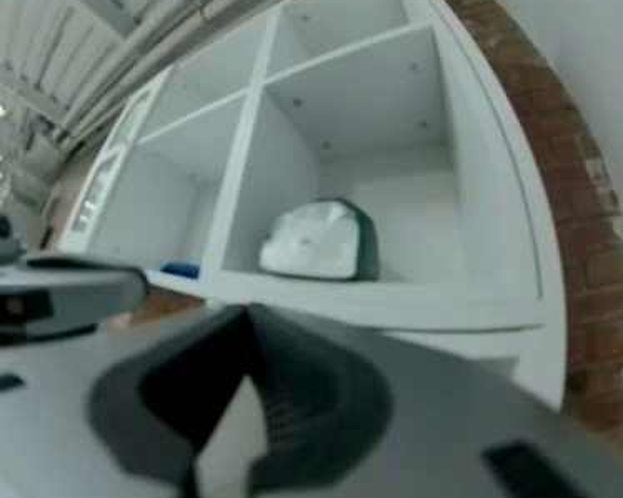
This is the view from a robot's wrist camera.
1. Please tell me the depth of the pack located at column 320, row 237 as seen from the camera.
about 216 millimetres
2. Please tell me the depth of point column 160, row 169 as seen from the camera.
about 566 millimetres
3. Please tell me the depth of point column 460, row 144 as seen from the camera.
about 297 millimetres
